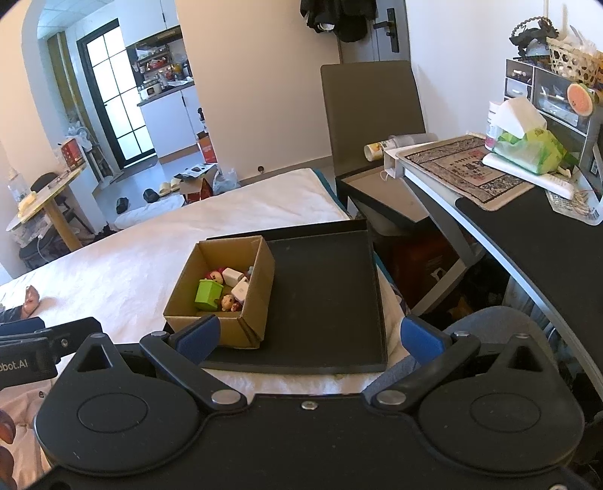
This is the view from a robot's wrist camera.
1. farther from camera: pixel (78, 167) or pixel (306, 18)? Reply in plain English.
Pixel (306, 18) lies farther out.
2. Along the viewing direction, how far away is pixel (101, 116)? Reply in plain English.
The camera is 232.5 centimetres from pixel (101, 116).
3. Would pixel (433, 172) be more than 80 centimetres from the camera in this shot? True or false?
False.
4. Give the depth of pixel (158, 103) relative to the camera. Reply in plain English.
About 216.1 centimetres from the camera.
5. Find the distance between pixel (104, 149) and the camera. Reply in plain English.
Somewhere near 254.3 centimetres.
6. What's the camera's distance to pixel (404, 86)? Reply in plain English.
Around 86.0 centimetres.
